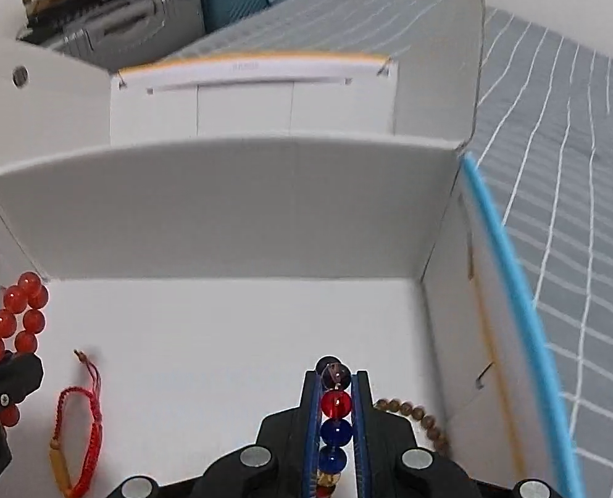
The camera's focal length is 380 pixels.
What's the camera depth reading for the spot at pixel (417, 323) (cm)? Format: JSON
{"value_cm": 25.4}

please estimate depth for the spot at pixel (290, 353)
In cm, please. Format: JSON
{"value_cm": 24.2}

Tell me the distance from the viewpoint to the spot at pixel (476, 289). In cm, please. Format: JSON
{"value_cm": 17.2}

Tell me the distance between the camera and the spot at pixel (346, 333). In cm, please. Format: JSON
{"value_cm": 25.1}

